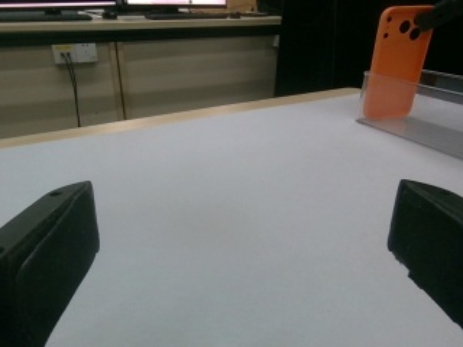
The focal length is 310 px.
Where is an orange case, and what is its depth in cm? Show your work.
Location: (401, 41)
Edges: (372, 56), (422, 66)
Span in the image = √((422 - 372)² + (66 - 56)²) = 51 px
True span ≈ 7.4 cm
Distance = focal length × true span / span in the image = 310 × 7.4 / 51 = 45.0 cm
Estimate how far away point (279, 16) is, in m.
1.627
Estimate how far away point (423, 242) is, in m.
0.080
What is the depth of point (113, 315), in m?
0.179
